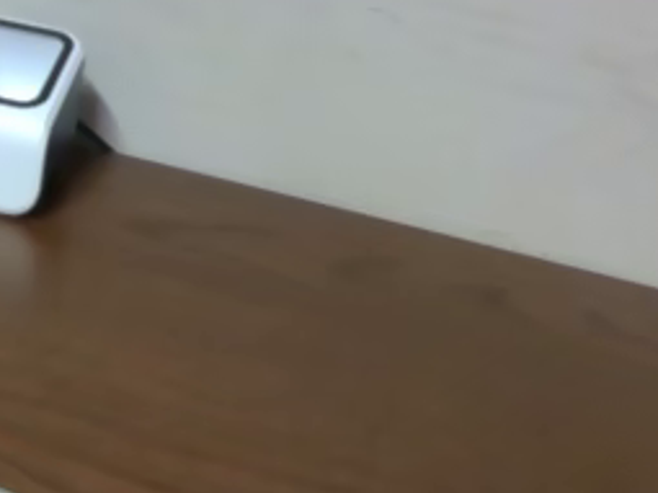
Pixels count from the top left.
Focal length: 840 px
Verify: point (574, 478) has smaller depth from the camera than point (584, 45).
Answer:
yes
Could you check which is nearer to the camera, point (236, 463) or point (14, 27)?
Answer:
point (236, 463)
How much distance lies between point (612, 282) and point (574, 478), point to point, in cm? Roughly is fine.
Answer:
25 centimeters
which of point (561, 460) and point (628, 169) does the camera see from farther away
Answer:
point (628, 169)
